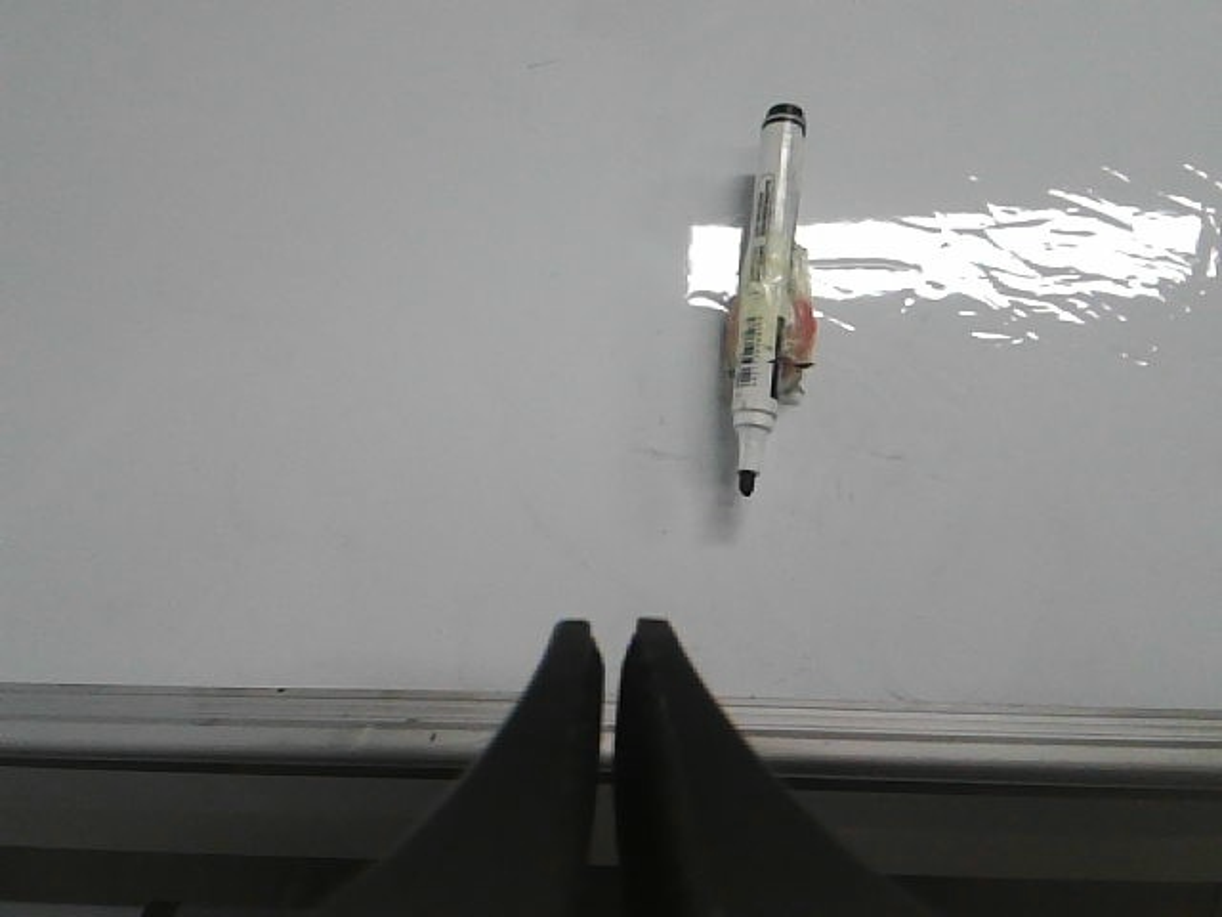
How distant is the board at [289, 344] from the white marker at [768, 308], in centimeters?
16.3
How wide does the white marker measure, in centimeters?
1.6
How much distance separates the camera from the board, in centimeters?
32.5
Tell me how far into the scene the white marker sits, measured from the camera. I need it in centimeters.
30.0
